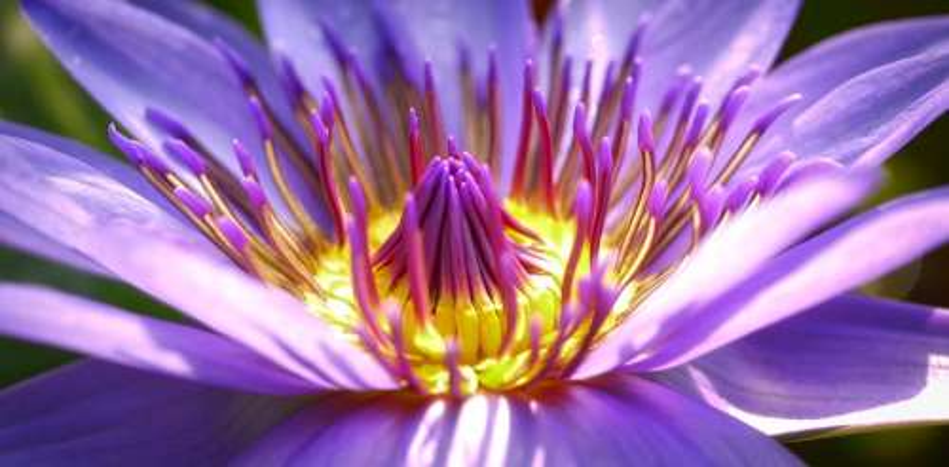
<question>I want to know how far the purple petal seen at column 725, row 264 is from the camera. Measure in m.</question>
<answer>Approximately 0.172 m.</answer>
